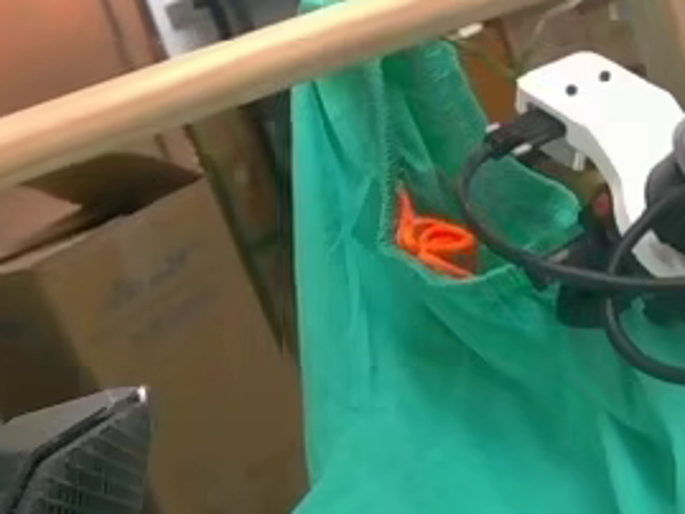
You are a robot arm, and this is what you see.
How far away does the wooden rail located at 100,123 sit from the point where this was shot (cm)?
40.0 centimeters.
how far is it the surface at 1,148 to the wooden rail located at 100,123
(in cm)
3.9 centimeters.
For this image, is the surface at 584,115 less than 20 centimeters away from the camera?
Nope.
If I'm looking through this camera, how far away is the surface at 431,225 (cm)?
45.6 centimeters.
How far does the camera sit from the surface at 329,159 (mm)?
472 millimeters.
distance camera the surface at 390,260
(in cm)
47.1 centimeters.
